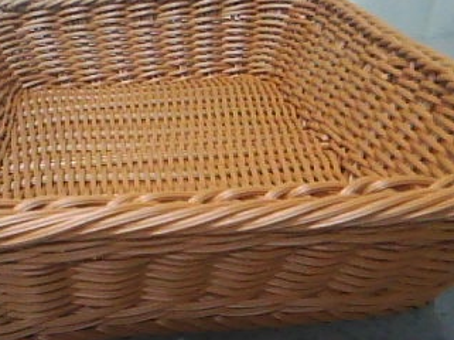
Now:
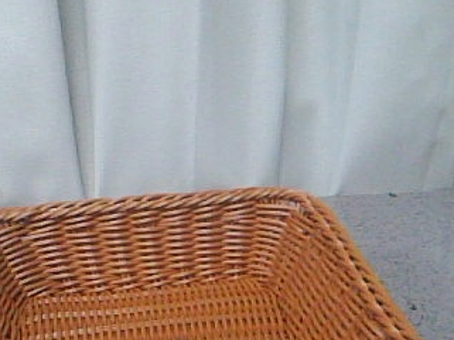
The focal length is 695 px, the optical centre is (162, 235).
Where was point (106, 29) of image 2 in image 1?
out of view
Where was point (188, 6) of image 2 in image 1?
out of view
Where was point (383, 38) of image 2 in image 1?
out of view
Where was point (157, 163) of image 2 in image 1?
hidden
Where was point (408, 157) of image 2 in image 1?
out of view
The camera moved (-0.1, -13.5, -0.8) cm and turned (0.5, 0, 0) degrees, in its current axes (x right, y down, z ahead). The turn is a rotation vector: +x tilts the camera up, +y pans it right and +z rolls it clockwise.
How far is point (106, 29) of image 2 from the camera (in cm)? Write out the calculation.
Same point in image 1: out of view, so can't triangulate
Depth ≈ 56.4 cm
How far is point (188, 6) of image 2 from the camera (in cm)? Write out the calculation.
Same point in image 1: out of view, so can't triangulate
Depth ≈ 55.6 cm
